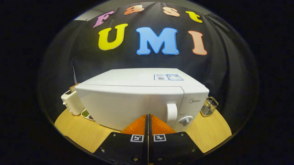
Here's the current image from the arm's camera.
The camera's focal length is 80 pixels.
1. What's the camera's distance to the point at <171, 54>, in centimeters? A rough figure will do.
53cm
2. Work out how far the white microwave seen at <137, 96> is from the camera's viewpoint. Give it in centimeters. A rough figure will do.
14cm
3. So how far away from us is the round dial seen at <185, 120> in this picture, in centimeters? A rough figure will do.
16cm
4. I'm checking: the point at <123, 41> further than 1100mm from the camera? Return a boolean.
false
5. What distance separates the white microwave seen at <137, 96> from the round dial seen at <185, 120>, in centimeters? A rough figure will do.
15cm
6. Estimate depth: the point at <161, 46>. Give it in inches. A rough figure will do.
20in
